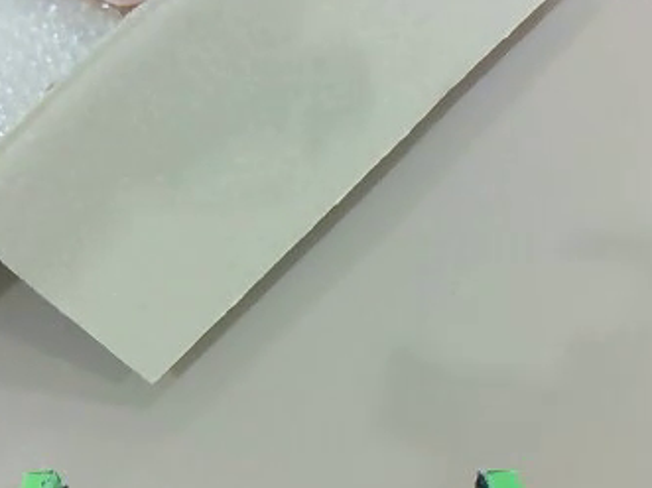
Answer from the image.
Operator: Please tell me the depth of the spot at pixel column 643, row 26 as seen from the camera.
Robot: ~399 millimetres
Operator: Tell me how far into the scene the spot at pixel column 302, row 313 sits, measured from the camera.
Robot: ~355 millimetres
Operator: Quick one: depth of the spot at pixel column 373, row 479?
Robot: ~347 millimetres
